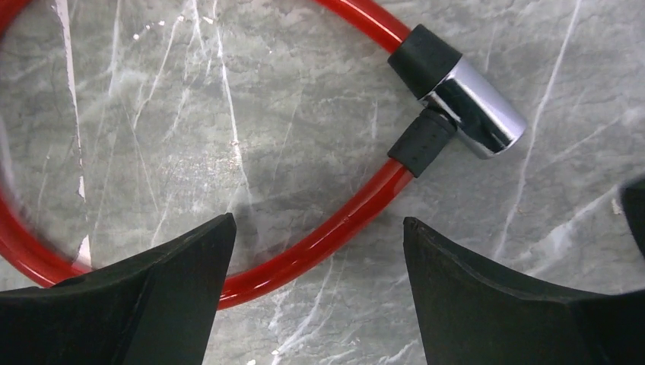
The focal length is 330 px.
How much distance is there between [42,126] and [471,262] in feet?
0.622

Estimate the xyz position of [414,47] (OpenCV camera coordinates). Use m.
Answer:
(0.034, -0.052, 0.129)

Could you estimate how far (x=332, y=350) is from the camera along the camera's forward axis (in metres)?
0.168

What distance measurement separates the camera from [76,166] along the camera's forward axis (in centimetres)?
15.5

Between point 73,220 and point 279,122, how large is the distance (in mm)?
111

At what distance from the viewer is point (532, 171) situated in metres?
0.157

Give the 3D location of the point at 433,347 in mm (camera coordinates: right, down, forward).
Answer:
(33, 53, 103)

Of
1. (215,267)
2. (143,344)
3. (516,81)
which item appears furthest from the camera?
(516,81)

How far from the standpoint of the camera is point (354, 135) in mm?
154

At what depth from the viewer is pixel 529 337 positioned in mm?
55

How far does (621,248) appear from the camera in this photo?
162mm

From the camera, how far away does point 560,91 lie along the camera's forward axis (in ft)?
0.498

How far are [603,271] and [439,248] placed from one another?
123 millimetres

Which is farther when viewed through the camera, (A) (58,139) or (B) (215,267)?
(A) (58,139)

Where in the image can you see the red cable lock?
[357, 207]

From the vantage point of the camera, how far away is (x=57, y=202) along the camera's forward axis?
0.516ft

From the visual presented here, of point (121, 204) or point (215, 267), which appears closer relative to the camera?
point (215, 267)
